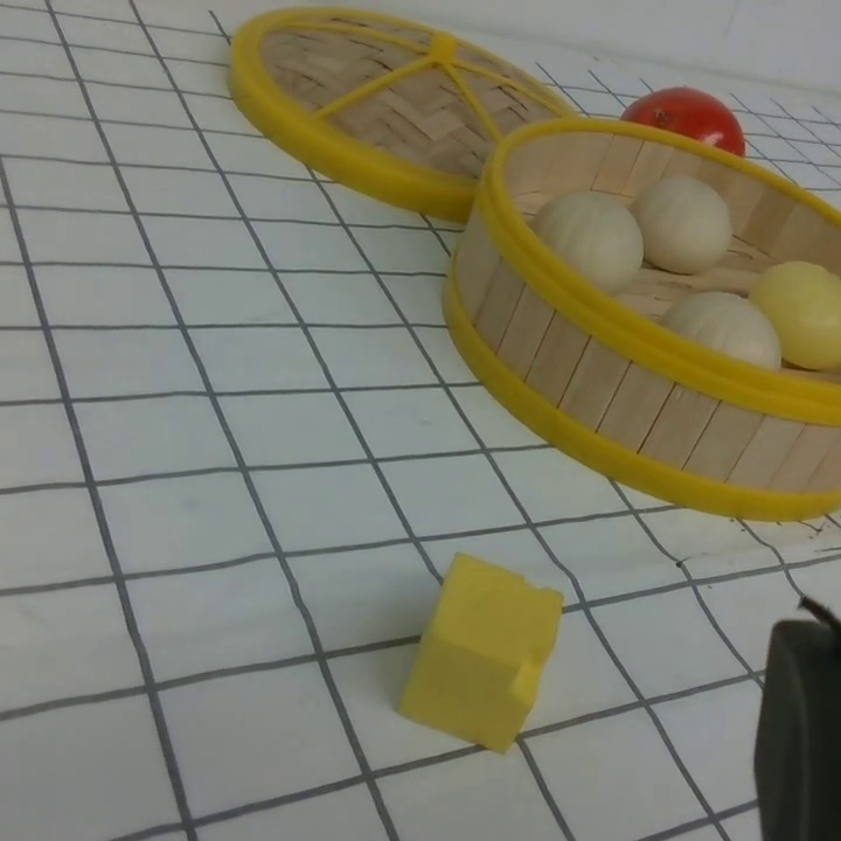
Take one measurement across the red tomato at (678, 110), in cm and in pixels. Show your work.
Real size ≈ 5.9 cm
Edges: (640, 98), (742, 130)
Size in the image = sqrt((742 - 640)^2 + (130 - 98)^2) = 107 px
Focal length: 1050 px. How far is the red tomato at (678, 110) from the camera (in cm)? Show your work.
Depth = focal length * real size / size in the image = 1050 * 5.9 / 107 = 57.9 cm
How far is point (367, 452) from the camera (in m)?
0.38
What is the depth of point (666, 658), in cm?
35.3
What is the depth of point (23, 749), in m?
0.26
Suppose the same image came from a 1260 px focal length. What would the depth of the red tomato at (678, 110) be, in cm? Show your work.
Depth = focal length * real size / size in the image = 1260 * 5.9 / 107 = 69.5 cm
